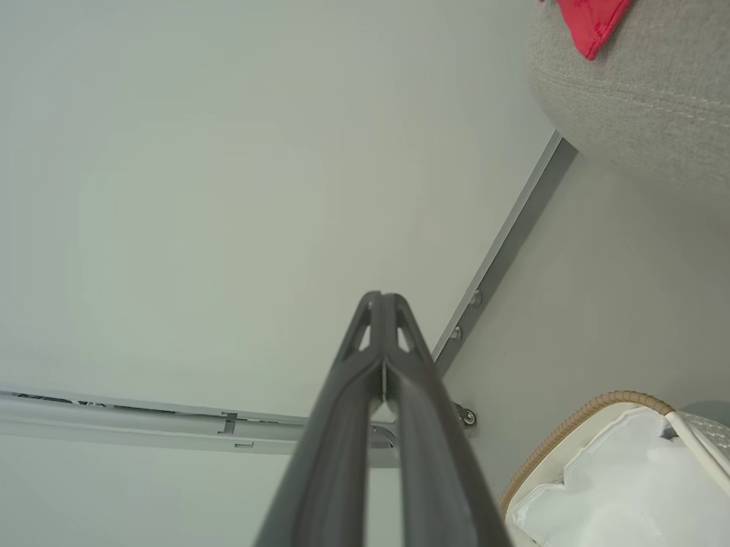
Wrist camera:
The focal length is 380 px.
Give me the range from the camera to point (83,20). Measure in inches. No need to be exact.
18
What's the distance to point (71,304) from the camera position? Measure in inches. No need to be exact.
26
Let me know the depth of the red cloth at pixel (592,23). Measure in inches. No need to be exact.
8
